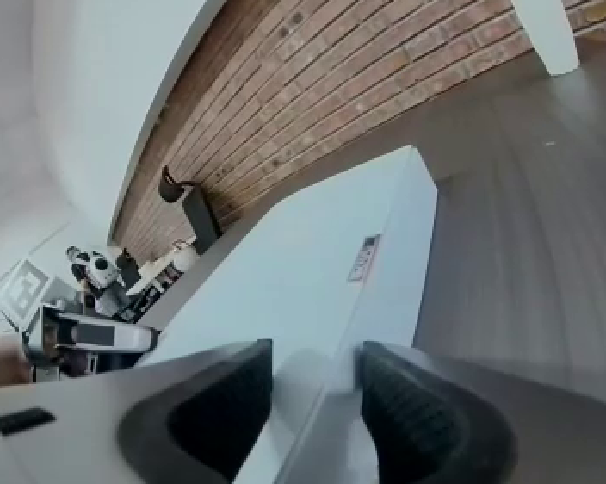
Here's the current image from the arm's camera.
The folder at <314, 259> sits 18cm from the camera.
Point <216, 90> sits 102cm from the camera.
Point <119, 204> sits 231cm from the camera.
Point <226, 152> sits 125cm from the camera.
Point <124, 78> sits 105cm from the camera.
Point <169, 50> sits 82cm from the camera.
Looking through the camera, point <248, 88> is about 94cm away.
